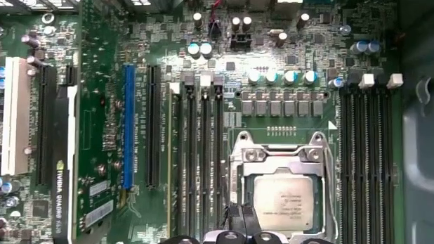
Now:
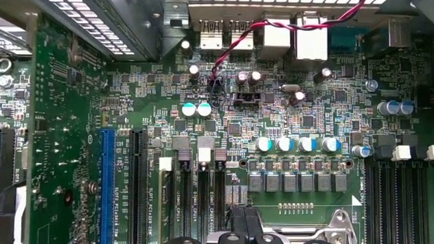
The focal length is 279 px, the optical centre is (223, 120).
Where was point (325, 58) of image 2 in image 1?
[301, 1]
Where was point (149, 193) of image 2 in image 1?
[162, 118]
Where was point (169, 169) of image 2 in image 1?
[178, 92]
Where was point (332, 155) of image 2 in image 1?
[312, 87]
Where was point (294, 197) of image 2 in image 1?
[280, 122]
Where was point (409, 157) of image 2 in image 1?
[372, 82]
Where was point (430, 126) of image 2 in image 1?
[396, 64]
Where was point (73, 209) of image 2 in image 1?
[105, 112]
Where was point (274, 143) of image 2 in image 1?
[263, 78]
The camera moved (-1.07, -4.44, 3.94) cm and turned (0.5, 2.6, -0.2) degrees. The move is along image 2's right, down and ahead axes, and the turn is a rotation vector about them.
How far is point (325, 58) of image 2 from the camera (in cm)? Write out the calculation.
Same point in image 1: (301, 1)
Lens distortion: small
With the camera's turn undone = (301, 1) rotated by (-0.5, -2.6, 0.2) degrees = (288, 5)
Shift in y = 5 − 58 = -53 px
Pixels from centre = 5 − 120 = -115 px
Depth = (focal length × move down − pixels from centre × move ahead) ÷ shift = (279 × (-4.44) − (-115) × 3.94) ÷ (-53) = (-1238.76 − (-453.1)) ÷ (-53) = -785.66 ÷ (-53) = 14.8 cm
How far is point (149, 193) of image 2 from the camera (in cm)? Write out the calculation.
Same point in image 1: (162, 118)
Lens distortion: small
With the camera's turn undone = (162, 118) rotated by (-0.5, -2.6, 0.2) degrees = (149, 120)
Shift in y = 120 − 193 = -73 px
Pixels from centre = 120 − 120 = 0 px
Depth = (focal length × move down − pixels from centre × move ahead) ÷ shift = (279 × (-4.44) − 0 × 3.94) ÷ (-73) = (-1238.76 − 0) ÷ (-73) = -1238.76 ÷ (-73) = 17.0 cm
